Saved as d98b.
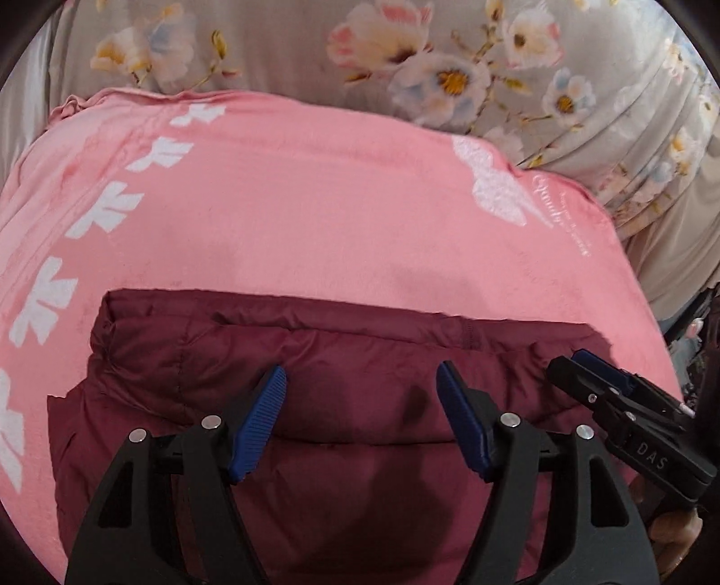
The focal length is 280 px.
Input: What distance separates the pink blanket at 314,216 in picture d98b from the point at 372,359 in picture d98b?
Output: 0.195 m.
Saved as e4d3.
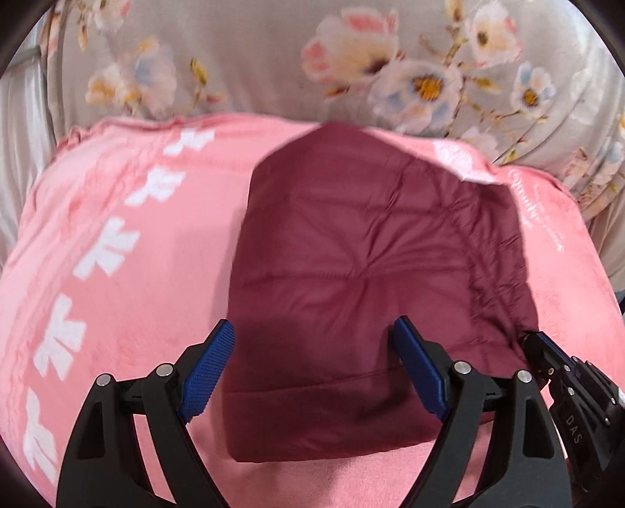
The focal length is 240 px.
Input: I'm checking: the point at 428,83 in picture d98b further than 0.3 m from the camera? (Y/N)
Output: Y.
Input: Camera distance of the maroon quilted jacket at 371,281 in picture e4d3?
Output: 0.139 m.
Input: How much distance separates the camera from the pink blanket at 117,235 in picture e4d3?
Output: 0.259 m.
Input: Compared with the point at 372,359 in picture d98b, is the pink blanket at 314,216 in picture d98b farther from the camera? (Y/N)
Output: Y.
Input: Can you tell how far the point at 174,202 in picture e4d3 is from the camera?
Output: 0.312 m.
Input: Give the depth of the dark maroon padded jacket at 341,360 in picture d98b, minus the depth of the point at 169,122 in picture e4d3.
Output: -0.291 m.
